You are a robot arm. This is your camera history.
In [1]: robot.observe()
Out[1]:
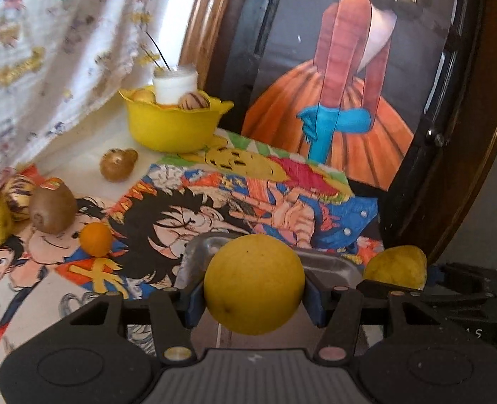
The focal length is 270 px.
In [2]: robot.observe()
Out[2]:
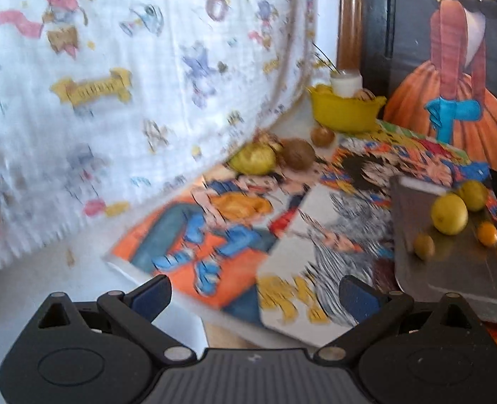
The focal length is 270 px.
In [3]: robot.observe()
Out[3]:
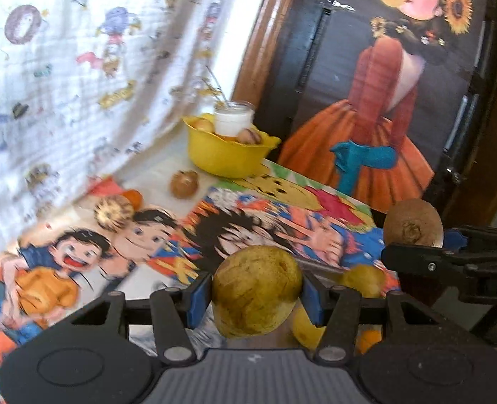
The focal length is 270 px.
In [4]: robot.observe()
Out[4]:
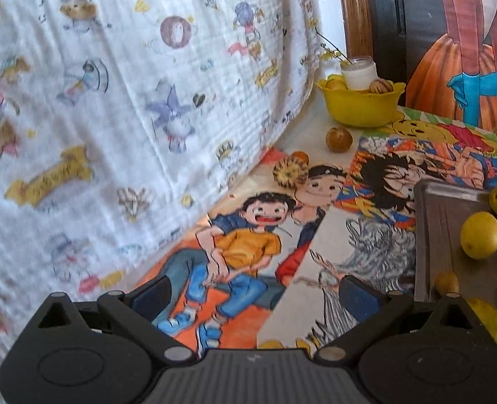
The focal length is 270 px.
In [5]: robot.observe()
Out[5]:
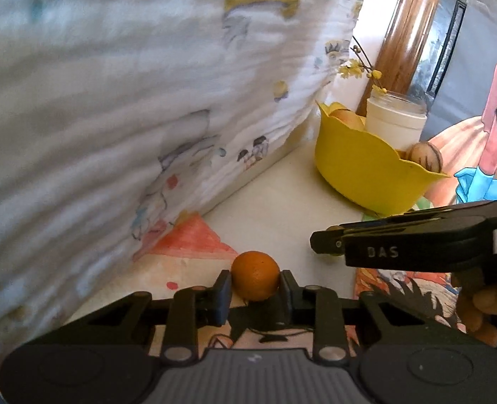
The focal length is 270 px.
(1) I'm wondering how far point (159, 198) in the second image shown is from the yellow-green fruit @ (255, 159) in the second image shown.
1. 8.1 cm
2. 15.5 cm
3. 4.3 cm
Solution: 2
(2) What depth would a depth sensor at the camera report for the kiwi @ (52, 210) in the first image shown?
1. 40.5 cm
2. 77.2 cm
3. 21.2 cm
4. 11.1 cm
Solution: 3
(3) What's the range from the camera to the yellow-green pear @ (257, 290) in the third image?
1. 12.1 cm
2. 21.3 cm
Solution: 1
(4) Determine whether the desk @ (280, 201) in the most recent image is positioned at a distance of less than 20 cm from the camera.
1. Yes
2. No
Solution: 2
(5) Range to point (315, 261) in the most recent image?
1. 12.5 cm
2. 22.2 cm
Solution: 2
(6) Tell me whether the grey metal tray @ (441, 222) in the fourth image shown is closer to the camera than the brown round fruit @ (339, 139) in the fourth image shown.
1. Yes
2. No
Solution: 1
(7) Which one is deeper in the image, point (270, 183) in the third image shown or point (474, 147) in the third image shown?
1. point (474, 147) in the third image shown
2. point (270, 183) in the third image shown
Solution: 1
